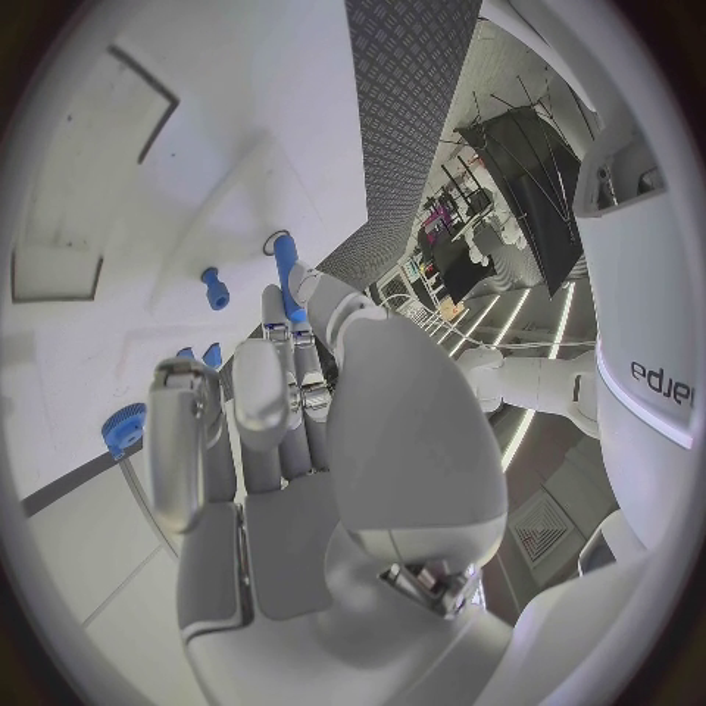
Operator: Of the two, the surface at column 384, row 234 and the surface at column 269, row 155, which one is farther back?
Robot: the surface at column 384, row 234
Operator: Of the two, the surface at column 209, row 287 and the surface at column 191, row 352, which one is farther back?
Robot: the surface at column 191, row 352
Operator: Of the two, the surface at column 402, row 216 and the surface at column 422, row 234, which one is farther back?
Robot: the surface at column 422, row 234
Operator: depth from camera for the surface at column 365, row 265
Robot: approximately 38.3 centimeters
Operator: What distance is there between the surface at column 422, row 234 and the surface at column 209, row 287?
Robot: approximately 232.1 centimeters
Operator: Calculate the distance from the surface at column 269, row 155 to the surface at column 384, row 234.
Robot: approximately 26.4 centimeters
